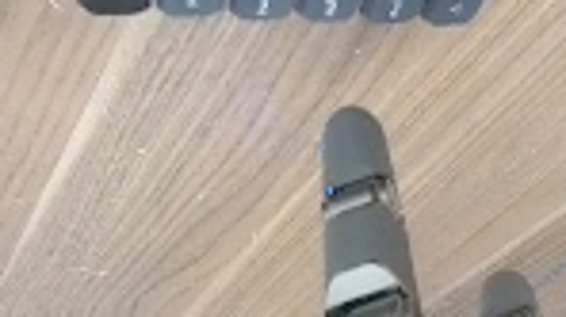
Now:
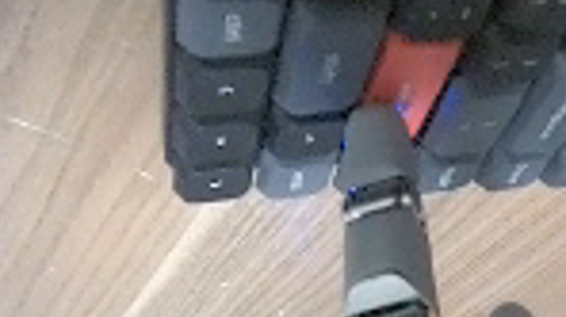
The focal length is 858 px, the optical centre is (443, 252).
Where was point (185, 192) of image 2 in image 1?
[88, 3]
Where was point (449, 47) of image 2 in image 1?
out of view
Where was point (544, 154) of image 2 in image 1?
out of view
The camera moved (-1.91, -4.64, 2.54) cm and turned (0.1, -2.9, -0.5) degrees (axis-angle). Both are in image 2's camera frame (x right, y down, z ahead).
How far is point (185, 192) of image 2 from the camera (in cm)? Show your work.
Match in image 1: (88, 3)
Lens distortion: small, but non-square pixels can throw off triangulation
Depth by eye ~ 19.3 cm
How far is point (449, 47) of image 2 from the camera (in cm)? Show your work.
Match in image 1: out of view, so can't triangulate
Depth by eye ~ 16.5 cm
